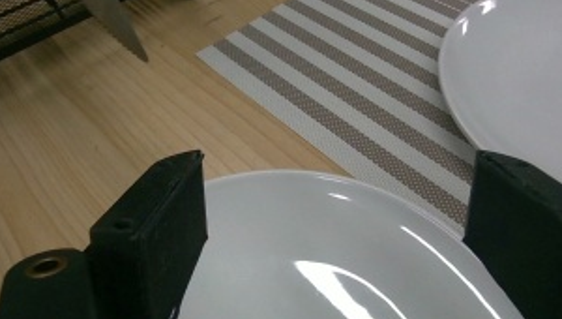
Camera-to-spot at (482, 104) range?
Approx. 22.2 centimetres
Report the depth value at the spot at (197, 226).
Approx. 9.0 centimetres
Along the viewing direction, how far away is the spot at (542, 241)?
Approx. 7.0 centimetres
